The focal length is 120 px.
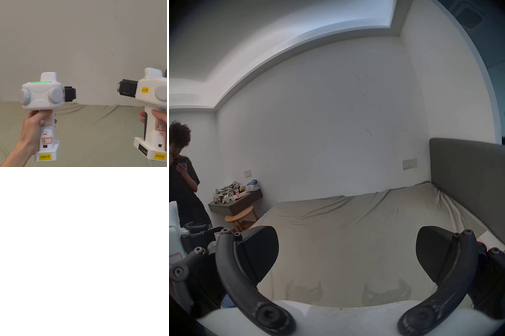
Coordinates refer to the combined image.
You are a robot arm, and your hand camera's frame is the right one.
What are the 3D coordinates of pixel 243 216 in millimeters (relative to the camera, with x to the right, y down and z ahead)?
(-1092, 555, 1113)

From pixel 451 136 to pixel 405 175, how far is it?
0.662 m

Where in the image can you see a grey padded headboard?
(491,193)

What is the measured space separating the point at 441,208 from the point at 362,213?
677 mm

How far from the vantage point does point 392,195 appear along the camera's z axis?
3.788 ft

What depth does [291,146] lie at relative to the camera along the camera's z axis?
55.07 inches

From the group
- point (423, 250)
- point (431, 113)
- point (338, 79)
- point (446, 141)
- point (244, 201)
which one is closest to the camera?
point (423, 250)

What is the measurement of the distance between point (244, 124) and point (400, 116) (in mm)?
2043

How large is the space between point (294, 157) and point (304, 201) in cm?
56.1

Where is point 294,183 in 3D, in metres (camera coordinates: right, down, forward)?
(-0.534, 0.196, 1.511)

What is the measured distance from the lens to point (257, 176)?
5.290 ft

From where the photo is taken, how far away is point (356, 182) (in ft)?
4.477

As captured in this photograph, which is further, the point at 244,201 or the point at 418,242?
the point at 244,201

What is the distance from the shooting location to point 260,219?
1.193 m

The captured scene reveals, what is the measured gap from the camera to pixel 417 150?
1146 millimetres

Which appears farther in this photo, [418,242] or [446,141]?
[446,141]

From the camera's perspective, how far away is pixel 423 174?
1193 millimetres

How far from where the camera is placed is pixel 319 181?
1441 millimetres
